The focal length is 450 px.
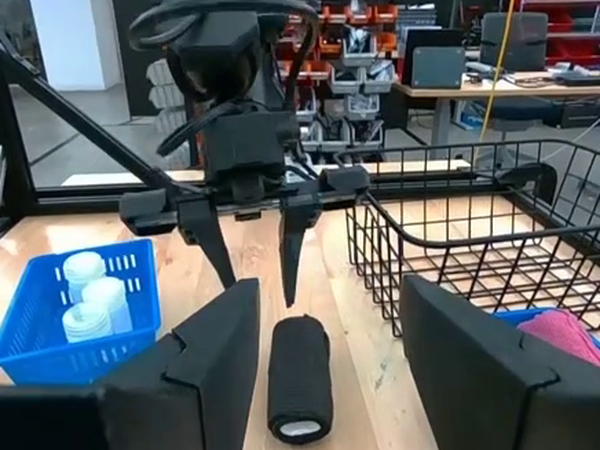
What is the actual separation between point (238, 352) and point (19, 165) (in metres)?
0.665

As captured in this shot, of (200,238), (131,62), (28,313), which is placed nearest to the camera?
(200,238)

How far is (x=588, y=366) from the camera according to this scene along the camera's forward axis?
0.064 metres

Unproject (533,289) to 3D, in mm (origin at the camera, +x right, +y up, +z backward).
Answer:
(236, -65, -457)

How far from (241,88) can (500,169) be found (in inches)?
20.77

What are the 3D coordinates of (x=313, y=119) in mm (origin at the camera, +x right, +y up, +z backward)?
(65, 548, -2287)

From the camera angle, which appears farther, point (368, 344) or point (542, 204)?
point (542, 204)

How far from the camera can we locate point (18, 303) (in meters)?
0.354

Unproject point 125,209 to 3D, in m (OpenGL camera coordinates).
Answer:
(-0.120, 0.010, -0.300)

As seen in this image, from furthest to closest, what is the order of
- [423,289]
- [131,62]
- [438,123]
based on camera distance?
[131,62] > [438,123] > [423,289]

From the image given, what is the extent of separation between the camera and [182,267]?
1.664ft

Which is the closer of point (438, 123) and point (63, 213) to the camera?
point (63, 213)

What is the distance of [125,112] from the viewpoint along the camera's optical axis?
13.840 feet

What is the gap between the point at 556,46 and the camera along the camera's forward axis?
3.380 m

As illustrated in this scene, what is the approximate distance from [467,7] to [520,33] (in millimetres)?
1110

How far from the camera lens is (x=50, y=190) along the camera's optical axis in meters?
0.675

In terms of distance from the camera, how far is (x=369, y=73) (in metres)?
2.073

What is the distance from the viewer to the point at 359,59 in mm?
2017

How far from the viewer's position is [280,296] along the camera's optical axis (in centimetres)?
45.3

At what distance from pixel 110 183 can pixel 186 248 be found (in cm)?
24.7

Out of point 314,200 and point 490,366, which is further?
point 314,200

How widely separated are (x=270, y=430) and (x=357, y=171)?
0.617 ft

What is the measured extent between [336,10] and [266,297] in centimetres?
189.3
